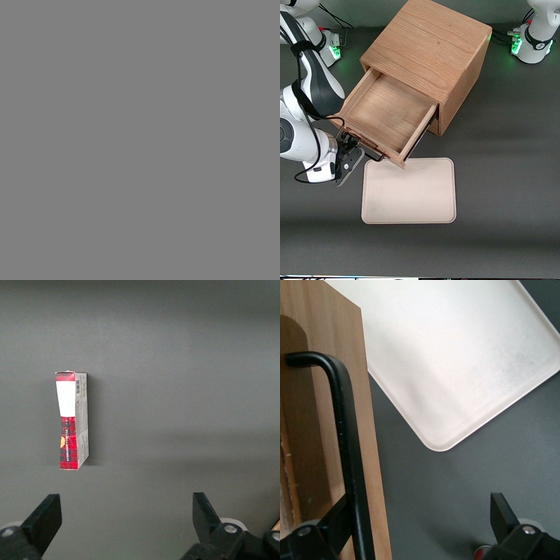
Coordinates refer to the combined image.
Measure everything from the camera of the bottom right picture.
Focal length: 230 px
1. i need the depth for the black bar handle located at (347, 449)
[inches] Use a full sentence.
The camera sees the black bar handle located at (347, 449) at a depth of 4.8 in.
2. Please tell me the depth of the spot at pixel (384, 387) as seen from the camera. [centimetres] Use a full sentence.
The spot at pixel (384, 387) is at a depth of 40.1 cm.
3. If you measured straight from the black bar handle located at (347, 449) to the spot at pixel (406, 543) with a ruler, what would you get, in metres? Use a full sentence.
The vector from the black bar handle located at (347, 449) to the spot at pixel (406, 543) has a length of 0.393 m.
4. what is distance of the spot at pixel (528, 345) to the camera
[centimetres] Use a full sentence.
Seen from the camera, the spot at pixel (528, 345) lies at a depth of 33.3 cm.
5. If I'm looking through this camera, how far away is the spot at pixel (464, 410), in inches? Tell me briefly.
The depth of the spot at pixel (464, 410) is 14.7 in.
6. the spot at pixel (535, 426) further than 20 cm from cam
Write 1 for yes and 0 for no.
1
